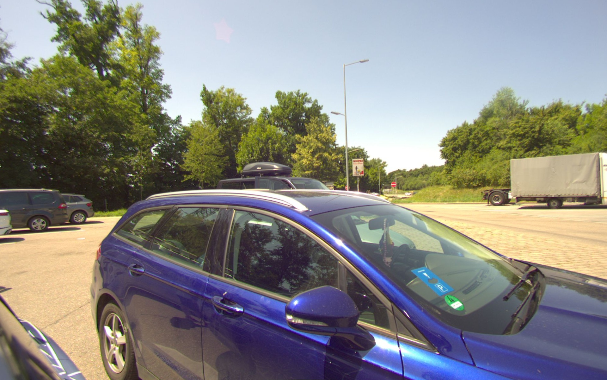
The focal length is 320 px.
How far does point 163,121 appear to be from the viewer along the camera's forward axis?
37.0m

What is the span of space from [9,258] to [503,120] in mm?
51154

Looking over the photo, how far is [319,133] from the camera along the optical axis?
24.8 m

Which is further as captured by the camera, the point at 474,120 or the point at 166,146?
the point at 474,120

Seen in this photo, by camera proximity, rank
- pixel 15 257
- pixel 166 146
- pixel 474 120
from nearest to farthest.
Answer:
pixel 15 257 → pixel 166 146 → pixel 474 120

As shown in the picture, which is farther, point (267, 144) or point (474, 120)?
point (474, 120)

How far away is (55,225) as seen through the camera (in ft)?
42.8

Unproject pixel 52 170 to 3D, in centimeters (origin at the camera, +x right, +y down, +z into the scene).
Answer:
(-1889, -134, 2424)

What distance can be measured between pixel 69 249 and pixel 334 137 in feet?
61.4

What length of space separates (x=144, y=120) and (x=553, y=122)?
147 feet

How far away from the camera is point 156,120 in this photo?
3696 cm

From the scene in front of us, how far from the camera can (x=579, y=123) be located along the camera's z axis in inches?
1454

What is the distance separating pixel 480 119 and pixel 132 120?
5739 cm

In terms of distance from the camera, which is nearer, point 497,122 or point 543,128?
point 543,128

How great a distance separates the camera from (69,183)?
27.2 metres

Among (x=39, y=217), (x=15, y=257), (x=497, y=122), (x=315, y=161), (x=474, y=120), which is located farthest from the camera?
(x=474, y=120)

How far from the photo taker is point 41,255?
7916 millimetres

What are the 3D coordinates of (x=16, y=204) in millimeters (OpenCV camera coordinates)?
(-11036, 571, 12348)

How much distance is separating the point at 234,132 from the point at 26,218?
4181 centimetres

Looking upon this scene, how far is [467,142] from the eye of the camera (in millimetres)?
45810

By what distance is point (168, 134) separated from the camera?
40.5 meters

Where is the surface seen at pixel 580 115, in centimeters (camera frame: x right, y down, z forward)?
(3486, -879, 3896)

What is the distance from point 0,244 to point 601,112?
1953 inches
